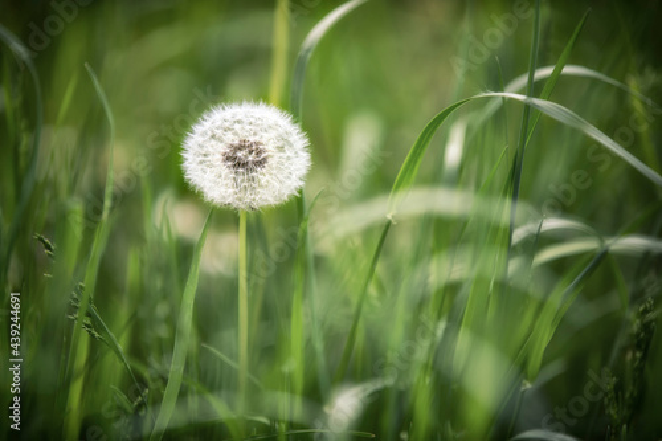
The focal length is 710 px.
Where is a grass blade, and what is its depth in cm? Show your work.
Location: (360, 307)
Opposite edges: (336, 383), (388, 219)
Size in pixels = √((388 - 336)² + (383 - 219)²) = 172 px
True size ≈ 6.4 cm
Depth = focal length × true size / size in pixels = 710 × 6.4 / 172 = 26.4 cm
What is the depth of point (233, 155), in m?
0.259
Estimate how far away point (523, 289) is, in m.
0.275
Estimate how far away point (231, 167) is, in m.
0.256
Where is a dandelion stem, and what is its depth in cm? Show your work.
Location: (244, 315)
Opposite edges: (241, 411), (244, 209)
Size in pixels = √((244 - 241)² + (411 - 209)²) = 202 px
True size ≈ 7.0 cm
Depth = focal length × true size / size in pixels = 710 × 7.0 / 202 = 24.6 cm
